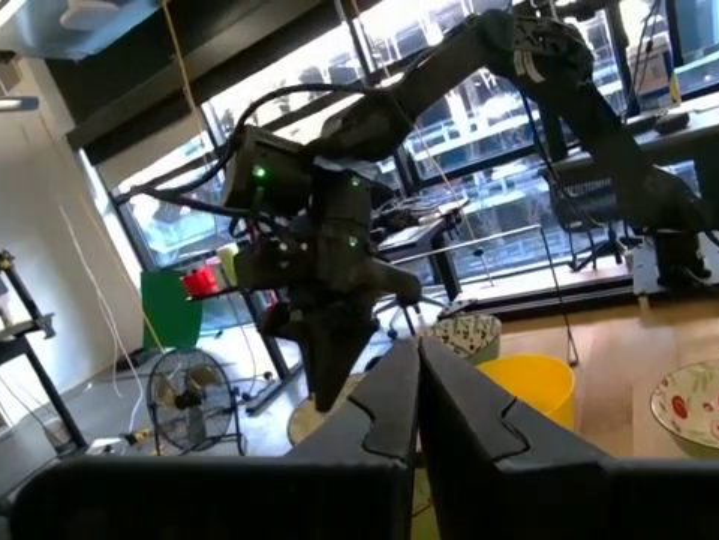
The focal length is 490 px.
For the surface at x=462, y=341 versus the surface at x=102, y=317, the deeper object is the surface at x=102, y=317.
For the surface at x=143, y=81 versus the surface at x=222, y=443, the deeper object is the surface at x=143, y=81.
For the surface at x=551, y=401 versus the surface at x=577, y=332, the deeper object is the surface at x=577, y=332.
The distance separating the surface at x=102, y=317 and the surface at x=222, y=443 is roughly 7.5 ft.
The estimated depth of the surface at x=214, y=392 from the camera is 8.5 ft.
